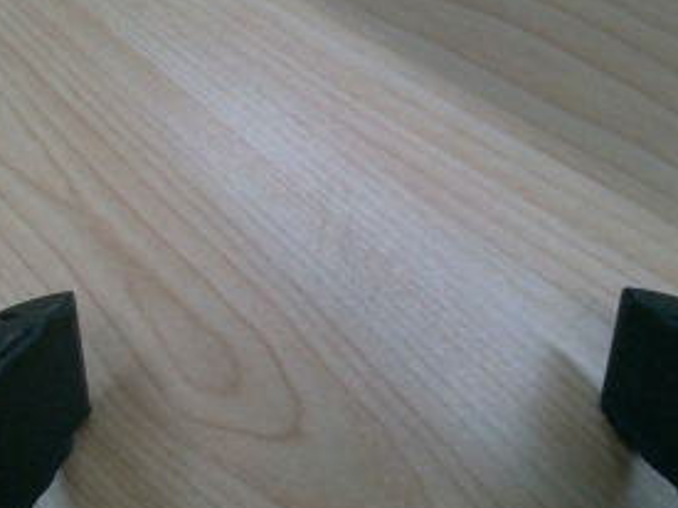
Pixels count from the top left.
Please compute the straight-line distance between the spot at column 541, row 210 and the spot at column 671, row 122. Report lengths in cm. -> 4.5
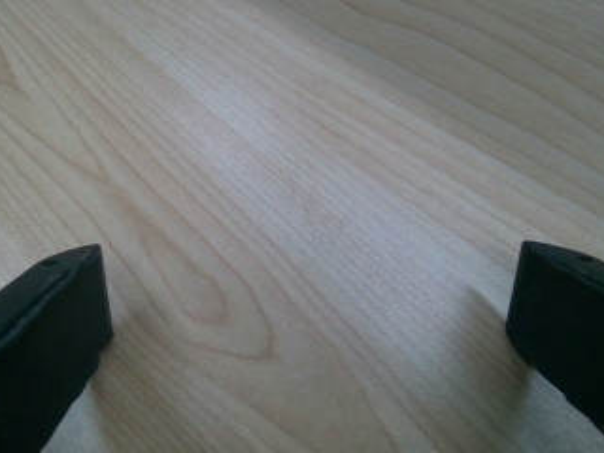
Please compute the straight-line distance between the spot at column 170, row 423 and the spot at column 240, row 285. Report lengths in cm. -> 3.4
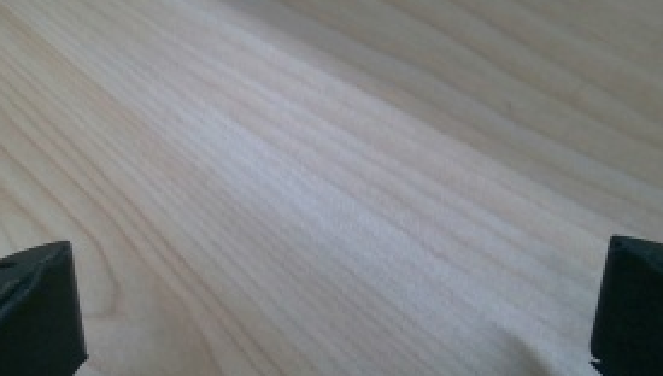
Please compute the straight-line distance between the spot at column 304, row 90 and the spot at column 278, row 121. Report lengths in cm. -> 1.3
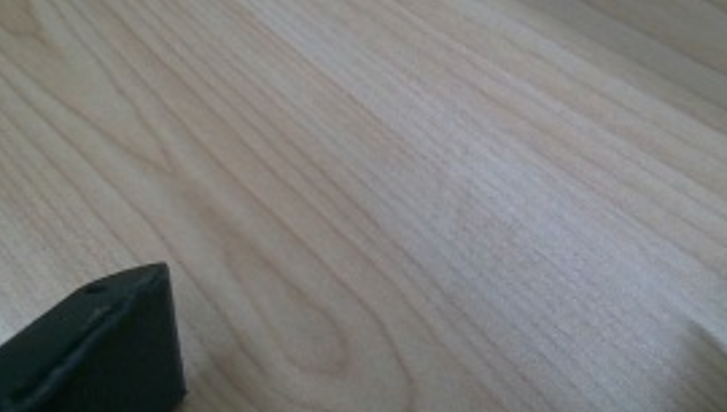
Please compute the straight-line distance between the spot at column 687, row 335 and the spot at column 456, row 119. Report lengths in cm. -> 6.0
